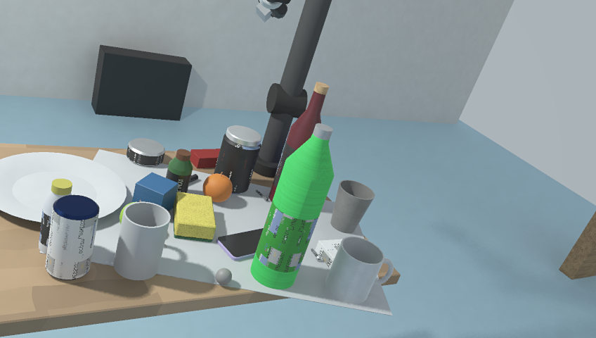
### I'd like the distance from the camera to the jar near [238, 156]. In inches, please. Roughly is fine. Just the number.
46

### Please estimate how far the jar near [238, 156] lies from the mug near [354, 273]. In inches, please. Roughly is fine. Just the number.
15

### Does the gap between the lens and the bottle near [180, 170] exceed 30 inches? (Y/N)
Y.

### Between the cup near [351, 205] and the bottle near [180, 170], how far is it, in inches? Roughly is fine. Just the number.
15

